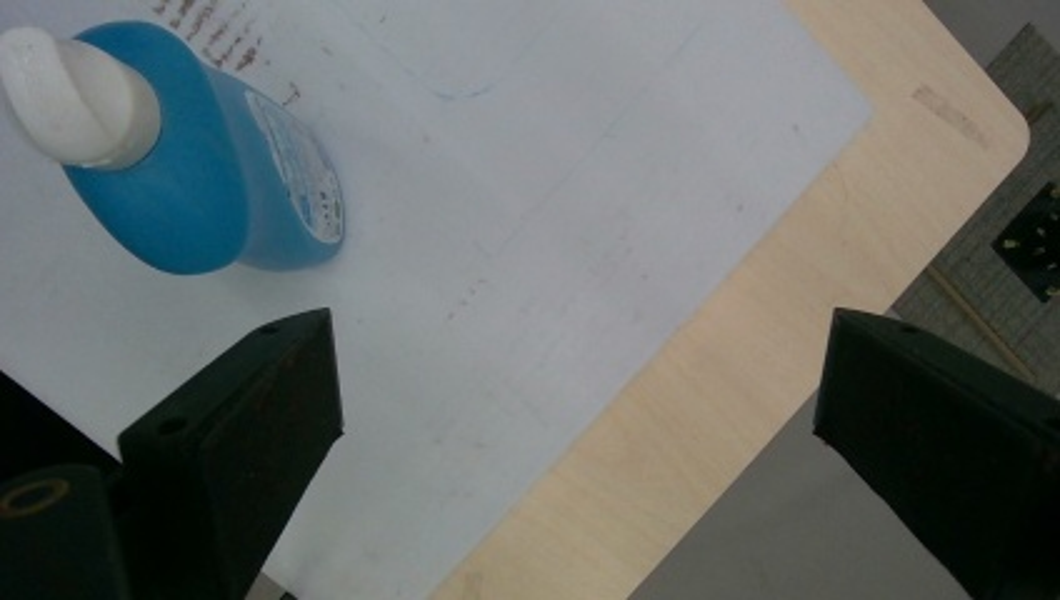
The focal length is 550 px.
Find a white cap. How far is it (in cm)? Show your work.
Position in the image: (83, 101)
Edges: (57, 158), (92, 46)
Span in the image = sqrt((92 - 57)**2 + (158 - 46)**2) = 117 px
Actual span ~ 3.1 cm
Depth = focal length * actual span / span in the image = 550 * 3.1 / 117 = 14.6 cm
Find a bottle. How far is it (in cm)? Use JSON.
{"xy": [201, 173], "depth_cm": 17.4}
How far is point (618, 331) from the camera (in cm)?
36.1
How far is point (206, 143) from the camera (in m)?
0.17
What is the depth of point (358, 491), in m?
0.35
